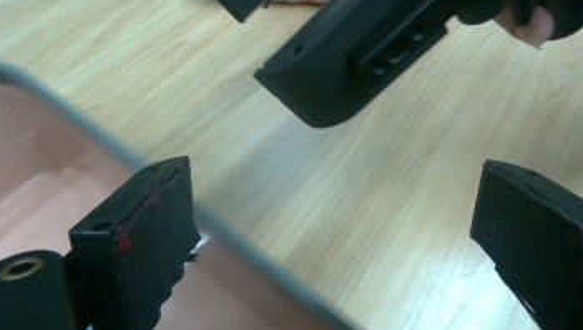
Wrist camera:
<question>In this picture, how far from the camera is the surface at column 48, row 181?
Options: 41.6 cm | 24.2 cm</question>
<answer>24.2 cm</answer>
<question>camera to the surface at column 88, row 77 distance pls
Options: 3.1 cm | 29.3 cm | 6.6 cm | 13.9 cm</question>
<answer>29.3 cm</answer>
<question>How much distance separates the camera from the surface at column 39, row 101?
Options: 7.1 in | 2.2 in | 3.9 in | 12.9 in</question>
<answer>7.1 in</answer>
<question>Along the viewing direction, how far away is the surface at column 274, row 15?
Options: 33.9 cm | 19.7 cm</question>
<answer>33.9 cm</answer>
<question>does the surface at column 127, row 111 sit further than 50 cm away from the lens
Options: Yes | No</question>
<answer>No</answer>
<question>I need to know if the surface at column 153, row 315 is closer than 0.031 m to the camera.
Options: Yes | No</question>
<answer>No</answer>
